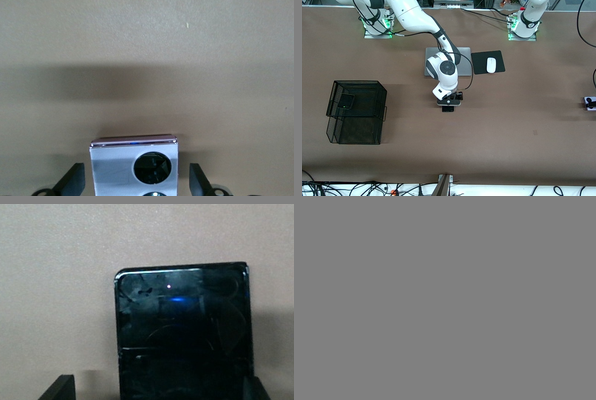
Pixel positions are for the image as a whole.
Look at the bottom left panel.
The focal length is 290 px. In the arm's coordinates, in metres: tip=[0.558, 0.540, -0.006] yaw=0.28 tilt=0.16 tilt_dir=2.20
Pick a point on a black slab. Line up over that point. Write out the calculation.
Black slab: pixel (182, 360)
Going straight down, the gripper lands at: (161, 384)
Gap right in the picture ≈ 0.013 m
Gap up in the picture ≈ 0.016 m
Picture right, in the arm's axes = (cos(yaw), sin(yaw)) = (cos(0.28), sin(0.28)) = (0.961, 0.276)
Picture up, in the arm's axes = (-sin(yaw), cos(yaw)) = (-0.276, 0.961)
Move = gap right · picture right + gap up · picture up = 0.013 · (0.961, 0.276) + 0.016 · (-0.276, 0.961) = (0.008, 0.019) m
Goal = tip + move = (0.558, 0.540) + (0.008, 0.019) = (0.566, 0.559) m
Length of the move = √(0.008² + 0.019²) = 0.021 m
Lined up already (within 0.02 m)? 0.021 ≥ 0.02, so no
